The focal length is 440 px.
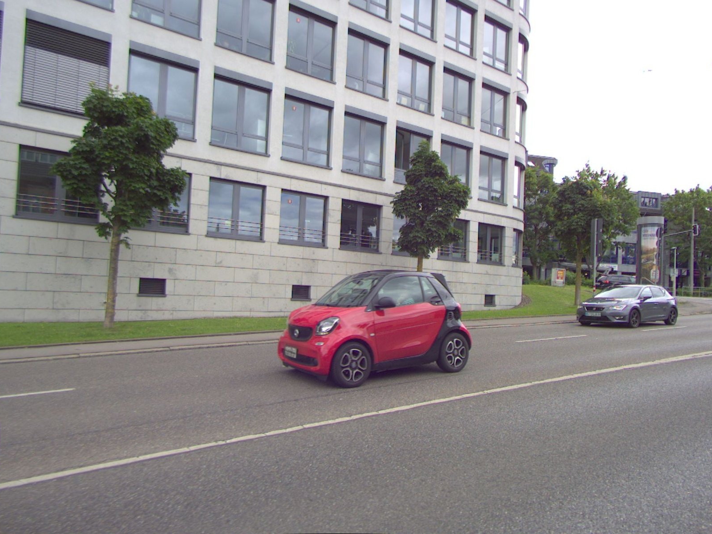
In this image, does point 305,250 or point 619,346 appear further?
point 305,250

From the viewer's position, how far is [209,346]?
373 inches

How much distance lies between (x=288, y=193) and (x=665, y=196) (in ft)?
191

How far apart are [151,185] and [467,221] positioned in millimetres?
15262

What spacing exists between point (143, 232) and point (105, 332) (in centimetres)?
436

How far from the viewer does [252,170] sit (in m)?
16.0

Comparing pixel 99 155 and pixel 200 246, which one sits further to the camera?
pixel 200 246

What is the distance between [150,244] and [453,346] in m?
11.1

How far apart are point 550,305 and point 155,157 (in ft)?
60.2

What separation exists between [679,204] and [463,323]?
62.3 metres

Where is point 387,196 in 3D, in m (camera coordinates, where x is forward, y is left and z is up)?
(19.41, -1.39, 3.01)

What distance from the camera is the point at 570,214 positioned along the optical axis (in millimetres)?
22044

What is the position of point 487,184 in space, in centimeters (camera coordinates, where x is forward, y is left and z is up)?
(2315, -682, 411)

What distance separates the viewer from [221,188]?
59.8ft

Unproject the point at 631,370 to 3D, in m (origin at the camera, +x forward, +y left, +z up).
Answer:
(6.72, -4.11, -1.49)

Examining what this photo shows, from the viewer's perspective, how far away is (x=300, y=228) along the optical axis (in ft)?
56.7

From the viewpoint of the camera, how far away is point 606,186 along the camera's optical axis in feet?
172

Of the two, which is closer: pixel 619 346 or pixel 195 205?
pixel 619 346

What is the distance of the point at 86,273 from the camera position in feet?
42.8

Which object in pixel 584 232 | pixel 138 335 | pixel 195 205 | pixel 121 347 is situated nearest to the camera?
pixel 121 347

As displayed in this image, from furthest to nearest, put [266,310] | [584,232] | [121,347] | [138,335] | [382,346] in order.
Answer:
[584,232], [266,310], [138,335], [121,347], [382,346]

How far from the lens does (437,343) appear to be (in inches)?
260

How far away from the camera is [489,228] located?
2720 cm
